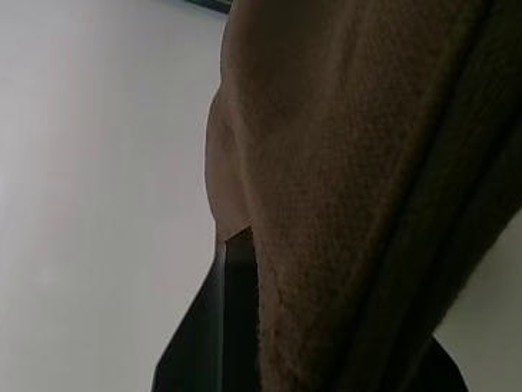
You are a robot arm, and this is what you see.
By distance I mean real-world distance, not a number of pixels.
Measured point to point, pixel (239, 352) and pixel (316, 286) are 0.013 m apart.
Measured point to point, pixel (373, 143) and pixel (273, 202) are 0.016 m apart.
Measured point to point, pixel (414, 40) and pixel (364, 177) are 0.015 m apart.
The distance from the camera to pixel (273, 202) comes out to 0.070 m.
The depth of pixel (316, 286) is 0.059 m.
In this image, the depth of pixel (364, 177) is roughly 0.060 m.
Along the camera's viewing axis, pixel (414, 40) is 0.060 m out.
